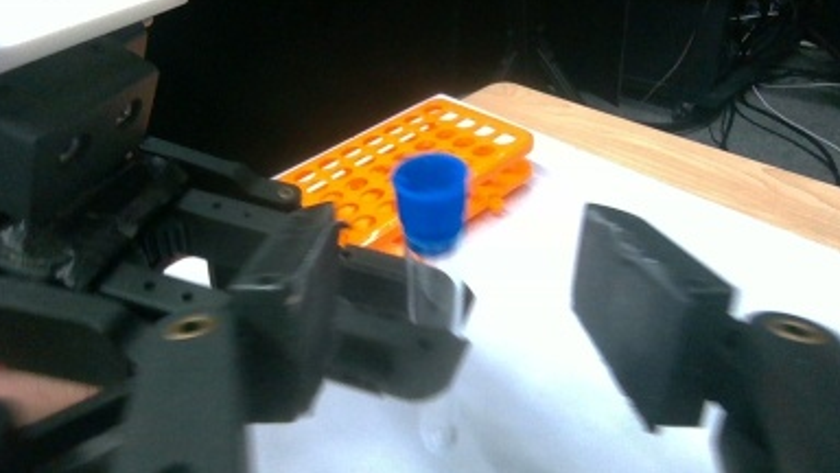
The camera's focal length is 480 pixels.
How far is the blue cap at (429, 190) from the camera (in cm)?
10.5
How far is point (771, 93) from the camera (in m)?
1.584
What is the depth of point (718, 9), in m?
1.248
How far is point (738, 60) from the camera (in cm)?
149.6
